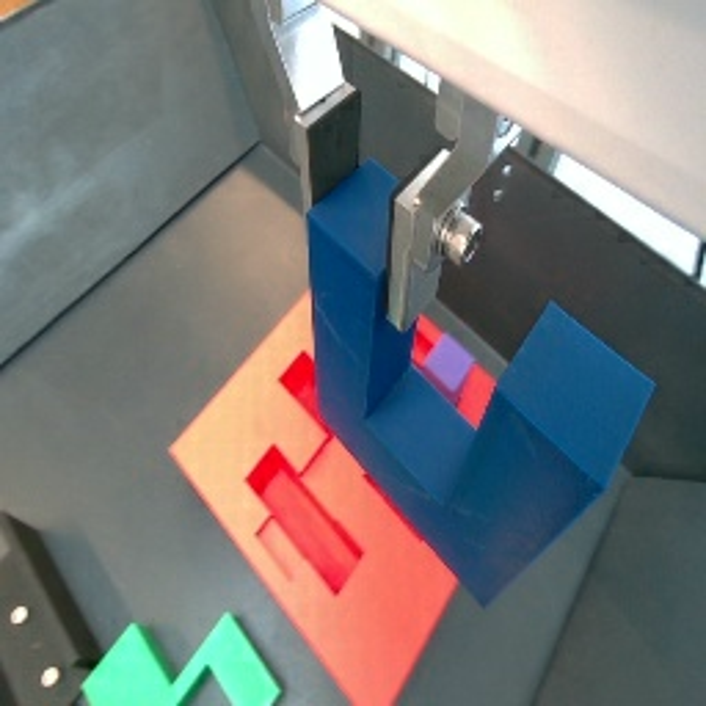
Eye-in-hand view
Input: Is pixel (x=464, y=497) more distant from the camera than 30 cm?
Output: No
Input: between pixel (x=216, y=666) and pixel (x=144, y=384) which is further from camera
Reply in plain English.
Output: Probably pixel (x=144, y=384).
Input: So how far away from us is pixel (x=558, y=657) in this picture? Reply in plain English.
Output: Somewhere near 34.6 cm.
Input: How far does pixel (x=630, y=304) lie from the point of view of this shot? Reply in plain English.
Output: About 34.4 cm.
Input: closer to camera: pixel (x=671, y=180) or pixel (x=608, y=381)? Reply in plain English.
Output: Pixel (x=671, y=180).
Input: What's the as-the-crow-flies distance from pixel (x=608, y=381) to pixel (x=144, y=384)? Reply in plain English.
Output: Straight line: 43.7 cm.
